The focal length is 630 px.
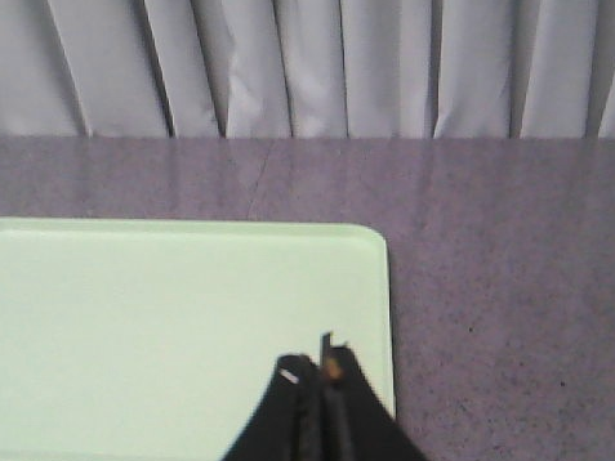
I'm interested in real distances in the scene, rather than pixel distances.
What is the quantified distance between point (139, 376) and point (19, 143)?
478 millimetres

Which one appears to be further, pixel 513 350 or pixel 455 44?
pixel 455 44

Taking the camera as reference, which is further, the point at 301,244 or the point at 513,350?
the point at 301,244

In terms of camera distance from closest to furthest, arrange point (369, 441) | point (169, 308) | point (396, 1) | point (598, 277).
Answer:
point (369, 441) < point (169, 308) < point (598, 277) < point (396, 1)

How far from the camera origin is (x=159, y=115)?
0.772m

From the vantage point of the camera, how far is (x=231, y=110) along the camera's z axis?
30.25 inches

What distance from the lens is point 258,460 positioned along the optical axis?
7.8 centimetres

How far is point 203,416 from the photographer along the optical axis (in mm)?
381

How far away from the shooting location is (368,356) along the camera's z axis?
1.391ft

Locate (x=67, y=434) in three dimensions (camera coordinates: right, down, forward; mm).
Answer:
(-139, 119, 372)

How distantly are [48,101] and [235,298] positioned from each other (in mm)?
447

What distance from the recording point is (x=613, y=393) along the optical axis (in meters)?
0.395

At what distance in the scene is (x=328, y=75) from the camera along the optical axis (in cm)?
72.7

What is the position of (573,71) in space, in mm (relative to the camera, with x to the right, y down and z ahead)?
(293, -175, 705)

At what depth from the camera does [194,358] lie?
0.422 meters

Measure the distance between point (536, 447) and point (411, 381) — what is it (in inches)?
3.21

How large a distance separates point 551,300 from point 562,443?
0.448 ft

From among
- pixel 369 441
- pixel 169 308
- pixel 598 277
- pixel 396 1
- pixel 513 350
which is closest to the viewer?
pixel 369 441

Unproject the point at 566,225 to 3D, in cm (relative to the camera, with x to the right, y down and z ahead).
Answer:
(23.0, -0.4, 56.7)

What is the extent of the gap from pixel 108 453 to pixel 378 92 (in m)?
0.513

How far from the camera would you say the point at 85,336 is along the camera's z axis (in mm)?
441

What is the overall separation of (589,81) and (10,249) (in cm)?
62.0

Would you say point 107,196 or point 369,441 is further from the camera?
point 107,196
